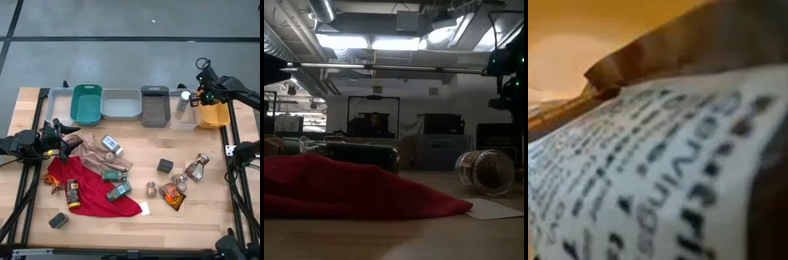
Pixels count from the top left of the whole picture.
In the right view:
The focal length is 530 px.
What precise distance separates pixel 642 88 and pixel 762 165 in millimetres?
31

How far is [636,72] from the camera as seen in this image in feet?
0.27

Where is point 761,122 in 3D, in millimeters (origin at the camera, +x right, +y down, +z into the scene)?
(9, -1, 53)

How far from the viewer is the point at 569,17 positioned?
19.6 cm

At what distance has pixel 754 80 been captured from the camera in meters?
0.06

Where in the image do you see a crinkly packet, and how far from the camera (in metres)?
(704, 195), 0.053 metres

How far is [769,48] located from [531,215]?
44 millimetres

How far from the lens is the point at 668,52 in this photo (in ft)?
0.25

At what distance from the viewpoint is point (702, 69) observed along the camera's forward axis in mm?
69

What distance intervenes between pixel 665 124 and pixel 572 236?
2.0 cm

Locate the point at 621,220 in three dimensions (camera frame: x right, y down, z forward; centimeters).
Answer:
(-0.4, 1.0, 6.1)

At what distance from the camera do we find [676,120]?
0.06m

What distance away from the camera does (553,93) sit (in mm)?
203

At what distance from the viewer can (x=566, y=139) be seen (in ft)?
0.27
